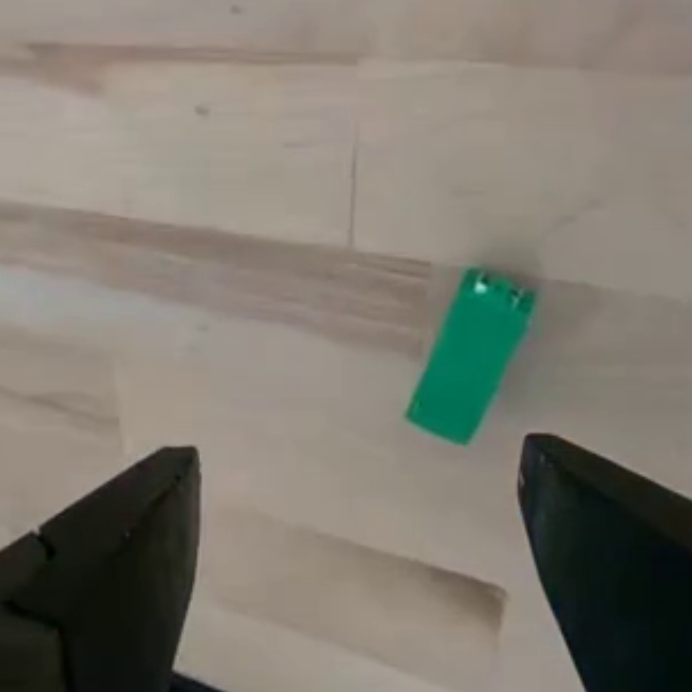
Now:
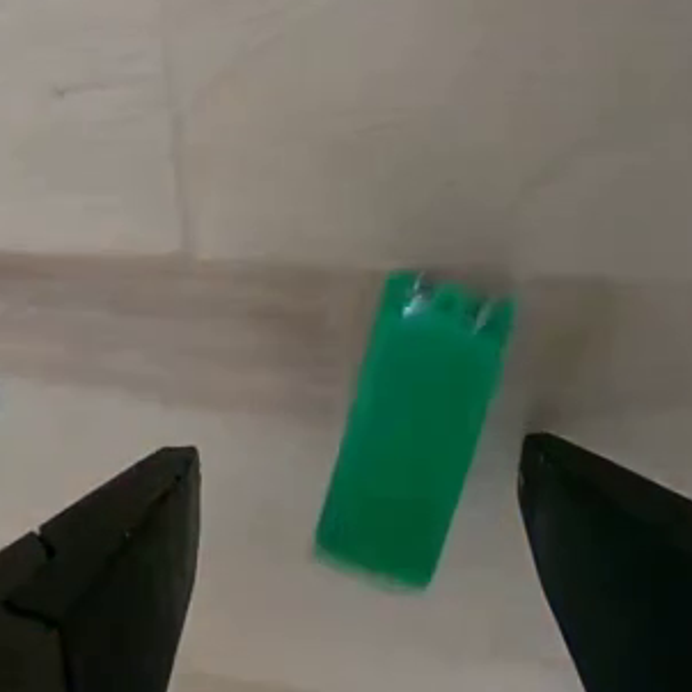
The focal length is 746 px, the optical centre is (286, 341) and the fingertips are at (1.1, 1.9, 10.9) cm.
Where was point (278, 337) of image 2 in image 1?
[396, 300]
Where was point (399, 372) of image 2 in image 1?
[466, 325]
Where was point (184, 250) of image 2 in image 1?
[348, 245]
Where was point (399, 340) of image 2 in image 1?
[468, 307]
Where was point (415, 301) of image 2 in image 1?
[480, 286]
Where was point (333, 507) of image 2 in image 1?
[417, 401]
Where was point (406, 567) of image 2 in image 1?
[456, 429]
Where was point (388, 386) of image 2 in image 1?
[459, 328]
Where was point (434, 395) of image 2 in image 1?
[484, 336]
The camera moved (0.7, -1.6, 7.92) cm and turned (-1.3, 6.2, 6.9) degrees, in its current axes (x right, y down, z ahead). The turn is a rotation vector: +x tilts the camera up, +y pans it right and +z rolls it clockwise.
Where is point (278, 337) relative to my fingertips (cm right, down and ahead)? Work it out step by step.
Match in image 1: (396, 300)
Lens distortion: small
Without the rotation = (396, 300) rotated by (1.3, -6.2, -6.9) degrees = (308, 276)
Disparity in y = 276 − 337 = -61 px
Pixels from centre = 276 − 341 = -65 px
Depth = (focal length × move down − pixels from centre × move ahead) ÷ disparity = (746 × (-1.6) − (-65) × 7.92) ÷ (-61) = (-1193.6 − (-514.8)) ÷ (-61) = -678.8 ÷ (-61) = 11.1 cm
Right of the camera = (x − centre x) × depth ÷ focal length = (278 − 286) × 11.1 ÷ 746 = -0.1 cm
Down from the camera = (y − centre y) × depth ÷ focal length = (337 − 341) × 11.1 ÷ 746 = -0.1 cm
From the fingertips = (right, down, depth) − fingertips = (-0.1, -0.1, 11.1) − (1.1, 1.9, 10.9) = (-1.2, -2.0, 0.2) cm
Between the fingers? maybe
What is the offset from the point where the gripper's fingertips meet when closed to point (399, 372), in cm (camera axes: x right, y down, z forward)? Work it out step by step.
Match in image 1: (466, 325)
Lens distortion: small
Without the rotation = (466, 325) rotated by (1.3, -6.2, -6.9) degrees = (379, 292)
Disparity in y = 292 − 372 = -80 px
Pixels from centre = 292 − 341 = -49 px
Depth = (focal length × move down − pixels from centre × move ahead) ÷ disparity = (746 × (-1.6) − (-49) × 7.92) ÷ (-80) = (-1193.6 − (-388.08)) ÷ (-80) = -805.52 ÷ (-80) = 10.1 cm
Right of the camera = (x − centre x) × depth ÷ focal length = (399 − 286) × 10.1 ÷ 746 = 1.5 cm
Down from the camera = (y − centre y) × depth ÷ focal length = (372 − 341) × 10.1 ÷ 746 = 0.4 cm
From the fingertips = (right, down, depth) − fingertips = (1.5, 0.4, 10.1) − (1.1, 1.9, 10.9) = (0.4, -1.5, -0.8) cm
Between the fingers? maybe
